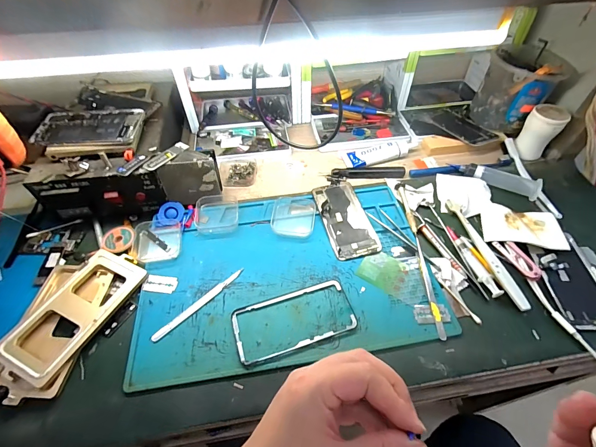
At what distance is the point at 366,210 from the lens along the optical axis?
18.65 inches

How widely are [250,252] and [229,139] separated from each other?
26.9cm

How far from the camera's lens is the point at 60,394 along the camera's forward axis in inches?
12.51

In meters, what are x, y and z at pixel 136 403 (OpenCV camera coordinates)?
(-0.167, 0.186, 0.317)

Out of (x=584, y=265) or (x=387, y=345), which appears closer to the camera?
(x=387, y=345)

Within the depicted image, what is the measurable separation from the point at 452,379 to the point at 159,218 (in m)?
0.425

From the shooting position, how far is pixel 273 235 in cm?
44.6

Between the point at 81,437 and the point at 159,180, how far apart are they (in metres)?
0.302

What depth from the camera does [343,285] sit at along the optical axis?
0.396m

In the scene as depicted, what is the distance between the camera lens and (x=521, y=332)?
1.181 feet

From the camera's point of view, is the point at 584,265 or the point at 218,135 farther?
the point at 218,135

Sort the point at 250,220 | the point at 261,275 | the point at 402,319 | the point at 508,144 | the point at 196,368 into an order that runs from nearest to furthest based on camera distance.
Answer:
the point at 196,368, the point at 402,319, the point at 261,275, the point at 250,220, the point at 508,144

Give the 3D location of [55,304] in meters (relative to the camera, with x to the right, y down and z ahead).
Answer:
(-0.291, 0.097, 0.369)

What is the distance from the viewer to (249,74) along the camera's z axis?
565mm

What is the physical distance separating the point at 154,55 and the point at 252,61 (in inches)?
6.43

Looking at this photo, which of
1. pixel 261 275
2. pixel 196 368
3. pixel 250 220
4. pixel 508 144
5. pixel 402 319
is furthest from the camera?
pixel 508 144

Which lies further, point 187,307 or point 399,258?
point 399,258

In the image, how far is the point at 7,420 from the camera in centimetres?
30.4

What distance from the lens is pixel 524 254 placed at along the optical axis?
0.410 m

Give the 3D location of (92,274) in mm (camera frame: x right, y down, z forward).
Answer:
(-267, 67, 399)

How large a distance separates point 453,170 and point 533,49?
0.269 meters

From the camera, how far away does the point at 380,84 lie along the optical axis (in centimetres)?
66.1

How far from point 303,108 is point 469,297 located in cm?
43.6
